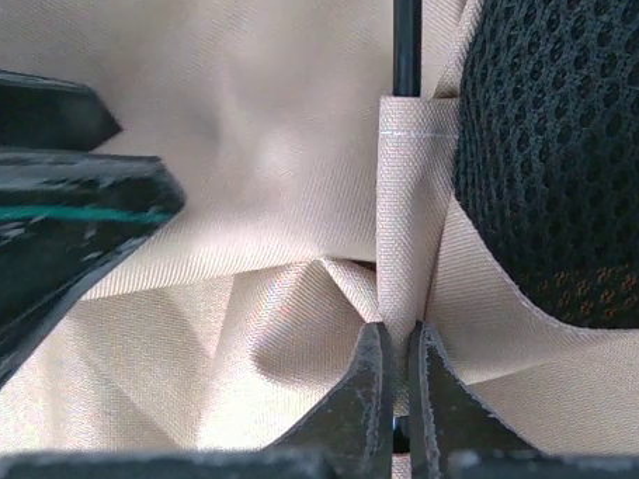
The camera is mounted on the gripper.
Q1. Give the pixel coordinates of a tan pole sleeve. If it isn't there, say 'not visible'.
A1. (406, 195)

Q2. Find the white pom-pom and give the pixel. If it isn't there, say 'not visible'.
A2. not visible

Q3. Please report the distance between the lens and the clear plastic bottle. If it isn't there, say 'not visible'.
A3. not visible

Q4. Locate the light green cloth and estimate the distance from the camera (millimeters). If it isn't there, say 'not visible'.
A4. not visible

